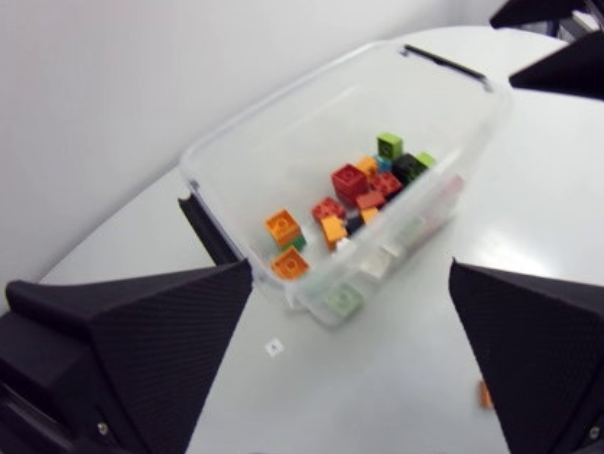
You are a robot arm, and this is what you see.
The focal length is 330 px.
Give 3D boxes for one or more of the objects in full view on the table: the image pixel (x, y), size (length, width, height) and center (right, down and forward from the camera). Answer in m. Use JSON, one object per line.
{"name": "clear plastic container", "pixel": [283, 151], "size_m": [0.281, 0.195, 0.177], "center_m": [0.061, -0.041, 0.334]}

